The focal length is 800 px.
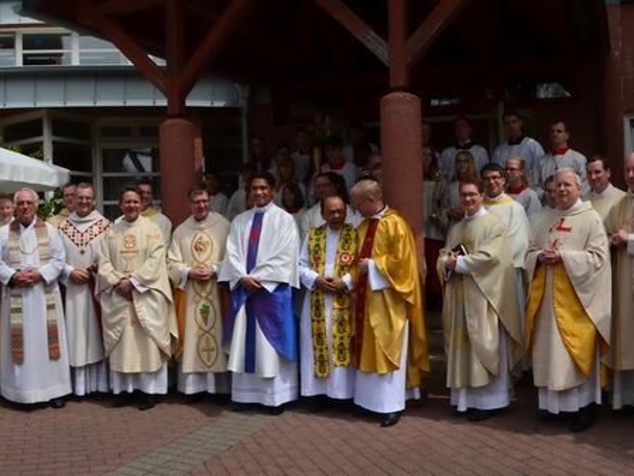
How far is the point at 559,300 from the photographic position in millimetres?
5684

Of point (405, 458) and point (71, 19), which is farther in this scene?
point (71, 19)

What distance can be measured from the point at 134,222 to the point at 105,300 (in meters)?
0.73

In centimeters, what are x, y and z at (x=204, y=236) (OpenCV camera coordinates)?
(-100, -1, 716)

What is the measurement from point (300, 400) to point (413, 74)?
216 inches

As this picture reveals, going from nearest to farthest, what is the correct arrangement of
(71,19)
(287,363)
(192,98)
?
(287,363) → (71,19) → (192,98)

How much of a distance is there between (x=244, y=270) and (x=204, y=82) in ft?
23.7

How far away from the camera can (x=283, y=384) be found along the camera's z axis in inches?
261

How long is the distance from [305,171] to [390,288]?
352cm

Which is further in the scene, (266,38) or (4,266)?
(266,38)

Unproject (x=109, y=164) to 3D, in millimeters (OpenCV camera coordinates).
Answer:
(-3622, -1284, 14239)

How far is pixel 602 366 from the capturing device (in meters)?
5.77

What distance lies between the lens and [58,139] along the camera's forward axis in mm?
13574

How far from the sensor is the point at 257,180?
6.98 meters

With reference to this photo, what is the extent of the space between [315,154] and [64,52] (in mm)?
7123

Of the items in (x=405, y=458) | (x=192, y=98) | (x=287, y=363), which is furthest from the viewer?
(x=192, y=98)

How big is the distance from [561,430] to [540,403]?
26cm

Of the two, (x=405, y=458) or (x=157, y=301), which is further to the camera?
(x=157, y=301)

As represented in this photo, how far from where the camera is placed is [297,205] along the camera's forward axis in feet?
25.0

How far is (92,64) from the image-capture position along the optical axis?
13.8 metres

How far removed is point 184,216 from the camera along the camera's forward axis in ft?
25.4

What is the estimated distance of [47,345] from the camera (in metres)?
7.18

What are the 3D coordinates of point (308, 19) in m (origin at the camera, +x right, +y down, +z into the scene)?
(-0.11, -2.79, 10.23)
